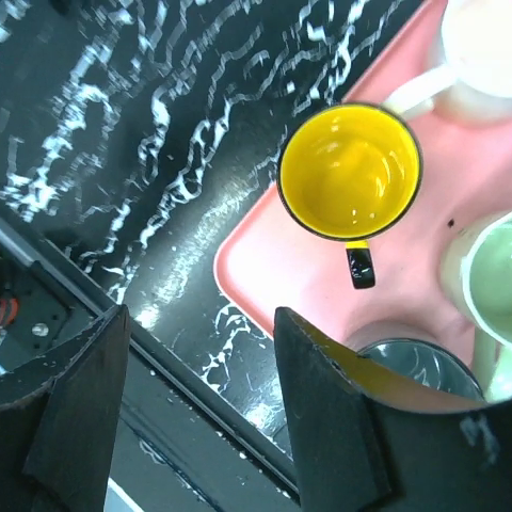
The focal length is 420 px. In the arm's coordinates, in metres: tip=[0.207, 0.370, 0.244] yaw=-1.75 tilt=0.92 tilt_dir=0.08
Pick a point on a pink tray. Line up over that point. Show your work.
Pink tray: at (271, 266)
Going straight down, the gripper lands at: (288, 285)
Offset right in the image ≈ -0.014 m
Offset up in the image ≈ 0.017 m
Image right, in the arm's axes = (cos(yaw), sin(yaw)) = (cos(-1.75), sin(-1.75)) = (-0.178, -0.984)
Image up, in the arm's axes = (-sin(yaw), cos(yaw)) = (0.984, -0.178)
Move = offset right × image right + offset up × image up = -0.014 × (-0.178, -0.984) + 0.017 × (0.984, -0.178) = (0.019, 0.011) m
New position = tip + move = (0.207, 0.370) + (0.019, 0.011) = (0.226, 0.381) m
Length of the move = √(0.019² + 0.011²) = 0.022 m
Lined up before moving (within 0.02 m)? 0.022 ≥ 0.02, so no
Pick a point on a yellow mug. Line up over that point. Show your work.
Yellow mug: at (349, 173)
Going straight down, the gripper lands at: (288, 285)
Offset right in the image ≈ 0.052 m
Offset up in the image ≈ 0.091 m
Image right, in the arm's axes = (cos(yaw), sin(yaw)) = (cos(-1.75), sin(-1.75)) = (-0.178, -0.984)
Image up, in the arm's axes = (-sin(yaw), cos(yaw)) = (0.984, -0.178)
Move = offset right × image right + offset up × image up = 0.052 × (-0.178, -0.984) + 0.091 × (0.984, -0.178) = (0.080, -0.067) m
New position = tip + move = (0.207, 0.370) + (0.080, -0.067) = (0.287, 0.303) m
Length of the move = √(0.080² + (-0.067)²) = 0.104 m
Lined up before moving (within 0.02 m)? 0.104 ≥ 0.02, so no
